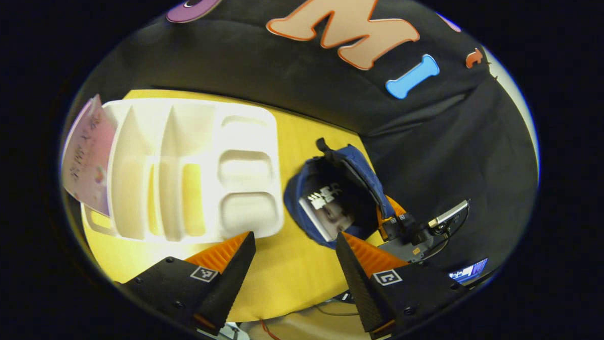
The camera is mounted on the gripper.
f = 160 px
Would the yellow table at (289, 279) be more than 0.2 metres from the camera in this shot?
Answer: yes
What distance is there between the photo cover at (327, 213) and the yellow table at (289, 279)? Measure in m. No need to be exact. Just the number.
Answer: 0.24
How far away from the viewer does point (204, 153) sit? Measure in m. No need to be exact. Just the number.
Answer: 0.33
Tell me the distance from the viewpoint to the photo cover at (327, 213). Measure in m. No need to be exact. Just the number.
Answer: 0.45
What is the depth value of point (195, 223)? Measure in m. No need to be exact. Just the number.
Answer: 0.29
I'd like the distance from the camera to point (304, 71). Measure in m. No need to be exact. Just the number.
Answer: 0.36
